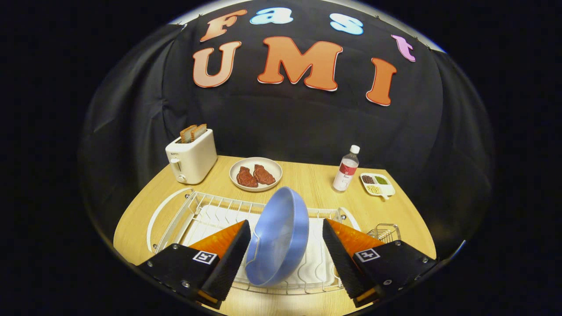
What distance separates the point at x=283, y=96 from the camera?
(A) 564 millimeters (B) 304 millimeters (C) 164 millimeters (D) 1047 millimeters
A
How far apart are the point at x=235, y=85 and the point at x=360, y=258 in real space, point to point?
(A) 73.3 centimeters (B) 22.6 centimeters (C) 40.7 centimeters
A
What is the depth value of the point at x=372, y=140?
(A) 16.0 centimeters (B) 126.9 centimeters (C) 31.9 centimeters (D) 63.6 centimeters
D
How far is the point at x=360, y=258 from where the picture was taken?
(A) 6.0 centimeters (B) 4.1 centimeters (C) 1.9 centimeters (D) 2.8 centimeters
A
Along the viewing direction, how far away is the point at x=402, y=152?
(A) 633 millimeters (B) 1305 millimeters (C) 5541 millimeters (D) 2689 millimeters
A
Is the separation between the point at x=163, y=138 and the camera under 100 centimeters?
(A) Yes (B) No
A
